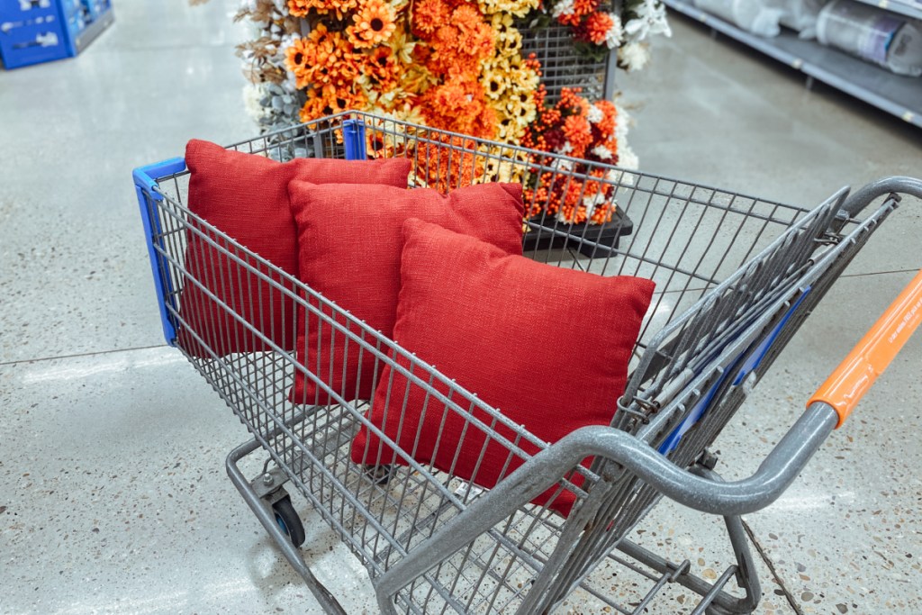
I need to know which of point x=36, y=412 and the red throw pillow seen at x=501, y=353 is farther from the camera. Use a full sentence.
Given point x=36, y=412 and the red throw pillow seen at x=501, y=353, the farther one from the lens is point x=36, y=412.

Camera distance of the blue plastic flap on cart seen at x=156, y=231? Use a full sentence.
The blue plastic flap on cart seen at x=156, y=231 has a depth from the camera of 2.05 m.

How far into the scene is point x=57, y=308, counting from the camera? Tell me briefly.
The camera sees point x=57, y=308 at a depth of 2.96 m.

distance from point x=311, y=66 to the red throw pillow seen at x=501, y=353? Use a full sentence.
Point x=311, y=66 and the red throw pillow seen at x=501, y=353 are 1.35 m apart.

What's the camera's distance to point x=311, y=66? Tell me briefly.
The distance between the lens and point x=311, y=66 is 2.78 m.

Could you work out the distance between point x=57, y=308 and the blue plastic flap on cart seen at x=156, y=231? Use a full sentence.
The blue plastic flap on cart seen at x=156, y=231 lies at a distance from point x=57, y=308 of about 1.08 m.

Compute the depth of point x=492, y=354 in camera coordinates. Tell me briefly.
Point x=492, y=354 has a depth from the camera of 1.74 m.

